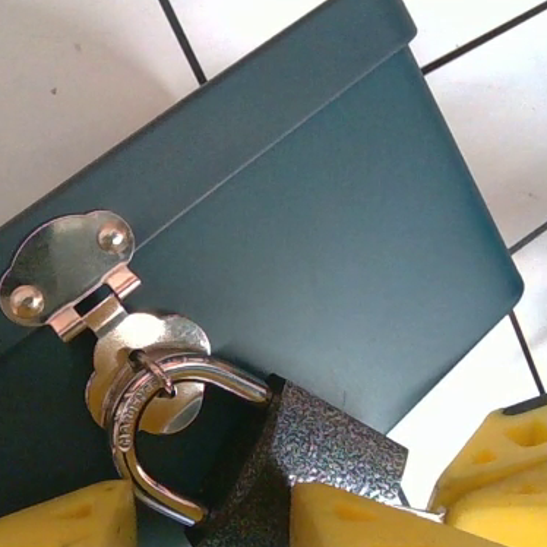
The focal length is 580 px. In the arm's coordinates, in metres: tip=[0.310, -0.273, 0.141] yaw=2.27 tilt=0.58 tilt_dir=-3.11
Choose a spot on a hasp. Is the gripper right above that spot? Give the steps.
Hasp: pixel (68, 271)
Spot straight below the gripper: (212, 510)
Error right in the picture ≈ -0.022 m
Error up in the picture ≈ 0.039 m
Picture right, in the arm's axes = (cos(yaw), sin(yaw)) = (cos(2.27), sin(2.27)) = (-0.644, 0.765)
Picture up, in the arm's axes = (-sin(yaw), cos(yaw)) = (-0.765, -0.644)
Move = error right × picture right + error up × picture up = -0.022 × (-0.644, 0.765) + 0.039 × (-0.765, -0.644) = (-0.016, -0.042) m
Target = tip + move = (0.310, -0.273) + (-0.016, -0.042) = (0.294, -0.315) m
Distance to move = √((-0.016)² + (-0.042)²) = 0.045 m
Lined up (within 0.02 m)? 0.045 ≥ 0.02, so no
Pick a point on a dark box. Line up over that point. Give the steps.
Dark box: pixel (323, 209)
Spot straight below the gripper: (212, 510)
Error right in the picture ≈ 0.024 m
Error up in the picture ≈ 0.050 m
Picture right, in the arm's axes = (cos(yaw), sin(yaw)) = (cos(2.27), sin(2.27)) = (-0.644, 0.765)
Picture up, in the arm's axes = (-sin(yaw), cos(yaw)) = (-0.765, -0.644)
Move = error right × picture right + error up × picture up = 0.024 × (-0.644, 0.765) + 0.050 × (-0.765, -0.644) = (-0.054, -0.014) m
Target = tip + move = (0.310, -0.273) + (-0.054, -0.014) = (0.256, -0.287) m
Distance to move = √((-0.054)² + (-0.014)²) = 0.056 m
Lined up before moving (within 0.02 m)? 0.056 ≥ 0.02, so no
